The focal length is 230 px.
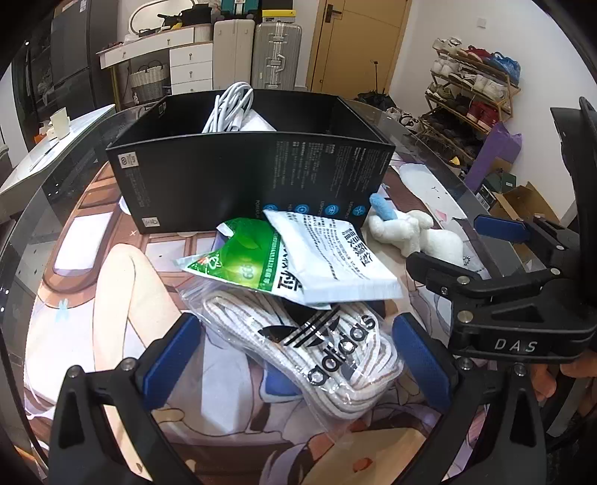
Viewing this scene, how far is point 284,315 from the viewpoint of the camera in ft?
0.334

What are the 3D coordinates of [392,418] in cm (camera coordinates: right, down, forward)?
(5.2, 9.2, 9.1)

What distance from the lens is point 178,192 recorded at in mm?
126

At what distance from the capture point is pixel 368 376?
3.38 inches

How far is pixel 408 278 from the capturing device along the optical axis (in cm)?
15.3

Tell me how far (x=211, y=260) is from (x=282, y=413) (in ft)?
0.269

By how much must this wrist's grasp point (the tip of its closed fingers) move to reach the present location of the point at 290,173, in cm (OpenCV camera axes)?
(-0.4, -7.9, 0.1)

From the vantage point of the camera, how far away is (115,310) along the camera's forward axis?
106 millimetres

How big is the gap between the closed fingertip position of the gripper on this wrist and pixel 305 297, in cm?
3.6

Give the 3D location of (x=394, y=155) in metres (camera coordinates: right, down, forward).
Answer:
(0.137, -0.129, 0.283)

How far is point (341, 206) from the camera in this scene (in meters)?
0.159

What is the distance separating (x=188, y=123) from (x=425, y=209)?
0.852ft

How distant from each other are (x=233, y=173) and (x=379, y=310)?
122mm

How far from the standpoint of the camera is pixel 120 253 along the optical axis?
132mm

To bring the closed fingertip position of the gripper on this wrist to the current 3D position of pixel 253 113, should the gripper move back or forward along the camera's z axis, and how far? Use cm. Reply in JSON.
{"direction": "forward", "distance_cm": 3.6}

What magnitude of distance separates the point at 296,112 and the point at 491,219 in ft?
0.693

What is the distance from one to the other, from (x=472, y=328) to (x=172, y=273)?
163 millimetres

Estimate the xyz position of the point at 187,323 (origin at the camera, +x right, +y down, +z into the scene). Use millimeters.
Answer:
(-49, 34, 91)

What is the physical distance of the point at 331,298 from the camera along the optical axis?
0.327ft

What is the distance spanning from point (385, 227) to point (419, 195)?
0.393 feet

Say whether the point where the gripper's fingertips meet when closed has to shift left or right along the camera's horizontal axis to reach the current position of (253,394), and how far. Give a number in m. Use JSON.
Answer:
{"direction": "left", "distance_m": 0.022}

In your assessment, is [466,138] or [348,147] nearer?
[348,147]

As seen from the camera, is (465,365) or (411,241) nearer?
(465,365)

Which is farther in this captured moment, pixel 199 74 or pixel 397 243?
pixel 199 74

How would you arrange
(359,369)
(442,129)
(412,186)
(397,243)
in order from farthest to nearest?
(442,129) > (412,186) > (397,243) > (359,369)

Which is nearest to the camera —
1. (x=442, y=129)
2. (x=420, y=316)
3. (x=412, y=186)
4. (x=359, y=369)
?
(x=359, y=369)

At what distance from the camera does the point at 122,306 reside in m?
0.109
